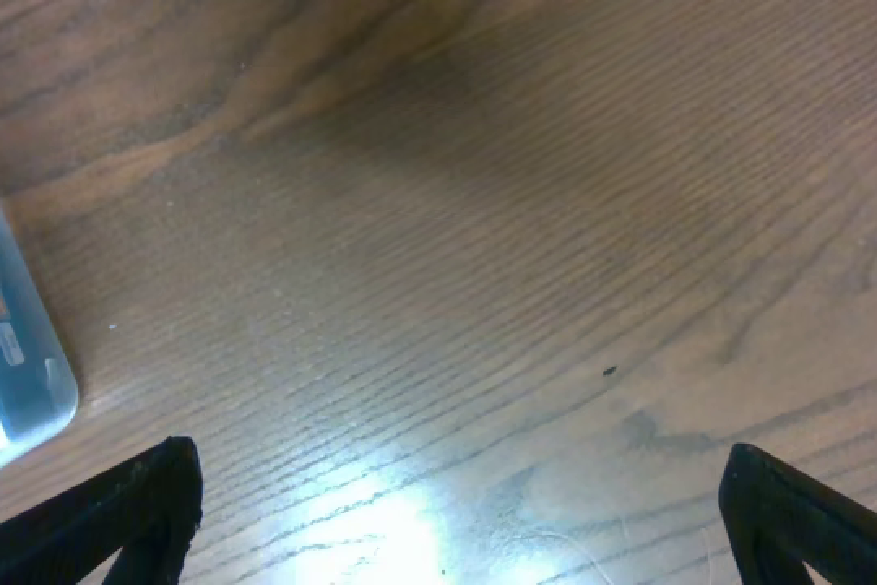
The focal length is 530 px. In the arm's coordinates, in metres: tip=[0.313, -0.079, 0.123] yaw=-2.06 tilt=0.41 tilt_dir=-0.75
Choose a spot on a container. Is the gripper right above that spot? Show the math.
Container: at (12, 389)
Spot straight below the gripper: (427, 361)
Error right in the picture ≈ -0.149 m
Error up in the picture ≈ -0.003 m
Picture right, in the arm's axes = (cos(yaw), sin(yaw)) = (cos(-2.06), sin(-2.06)) = (-0.470, -0.883)
Picture up, in the arm's axes = (-sin(yaw), cos(yaw)) = (0.883, -0.470)
Move = error right × picture right + error up × picture up = -0.149 × (-0.470, -0.883) + (-0.003) × (0.883, -0.470) = (0.067, 0.133) m
New position = tip + move = (0.313, -0.079) + (0.067, 0.133) = (0.380, 0.054) m
Distance to move = √(0.067² + 0.133²) = 0.149 m
Lined up (within 0.02 m)? 0.149 ≥ 0.02, so no
